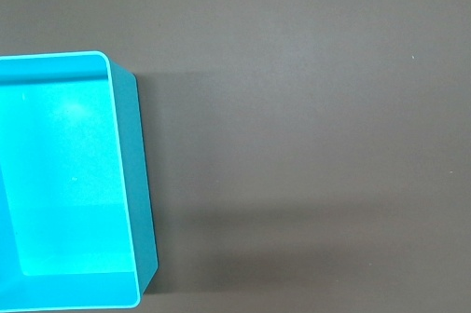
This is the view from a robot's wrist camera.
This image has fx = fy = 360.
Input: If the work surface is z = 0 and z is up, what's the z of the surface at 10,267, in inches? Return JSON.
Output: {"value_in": 0.8}
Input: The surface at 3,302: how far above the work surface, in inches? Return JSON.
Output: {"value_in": 3.3}
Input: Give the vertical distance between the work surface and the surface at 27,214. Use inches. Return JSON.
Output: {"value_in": 0.0}
